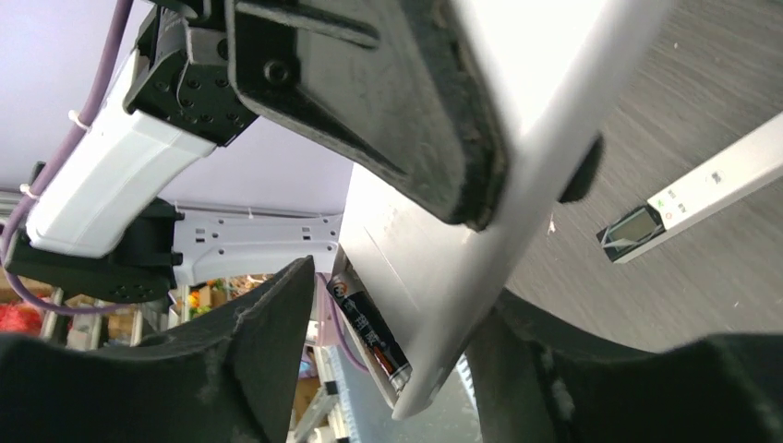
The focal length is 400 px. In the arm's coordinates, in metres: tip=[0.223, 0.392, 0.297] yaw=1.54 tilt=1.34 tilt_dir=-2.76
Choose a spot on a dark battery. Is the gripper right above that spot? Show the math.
Dark battery: pixel (346, 290)
Spot straight below the gripper: (385, 267)
Gap right in the picture ≈ 0.006 m, after correcting for the viewing angle (in raw pixels, the point is left of the landing spot)
Gap up in the picture ≈ -0.009 m
Picture right, in the arm's axes = (cos(yaw), sin(yaw)) = (cos(1.54), sin(1.54)) = (0.031, 1.000)
Picture up, in the arm's axes = (-sin(yaw), cos(yaw)) = (-1.000, 0.031)
Move = gap right × picture right + gap up × picture up = 0.006 × (0.031, 1.000) + (-0.009) × (-1.000, 0.031) = (0.009, 0.006) m
Goal = tip + move = (0.223, 0.392) + (0.009, 0.006) = (0.232, 0.398) m
Length of the move = √(0.009² + 0.006²) = 0.011 m
Lined up (within 0.02 m)? 0.011 < 0.02, so yes
